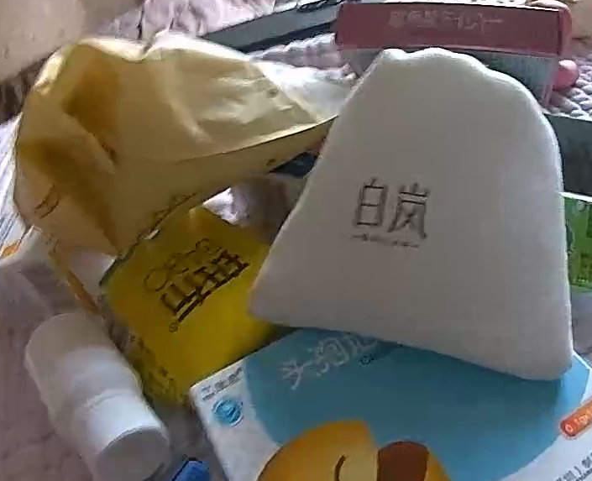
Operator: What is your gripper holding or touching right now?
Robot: I can't see my gripper in this view, so I can't see it holding or touching anything.
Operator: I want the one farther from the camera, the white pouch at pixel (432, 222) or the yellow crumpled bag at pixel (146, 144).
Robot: the yellow crumpled bag
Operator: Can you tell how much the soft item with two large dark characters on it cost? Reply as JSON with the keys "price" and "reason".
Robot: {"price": null, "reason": "I can't tell the price from the photo."}
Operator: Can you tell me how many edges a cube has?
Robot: Twelve edges
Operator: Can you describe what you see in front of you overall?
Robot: I see a cluttered pile of packages and containers on a light, quilted-looking fabric. A white pouch with dark Chinese characters rests near a blue and white package with a cartoon face, with yellow packaging and a white bottle to the left. A reddish-pink box and a long dark object are in the background.
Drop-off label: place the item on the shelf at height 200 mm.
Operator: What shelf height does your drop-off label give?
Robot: The label gives a shelf height of 200 mm.
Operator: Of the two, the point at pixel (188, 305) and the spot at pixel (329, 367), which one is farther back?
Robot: the point at pixel (188, 305)
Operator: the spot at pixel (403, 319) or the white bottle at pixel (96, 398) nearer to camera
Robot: the spot at pixel (403, 319)
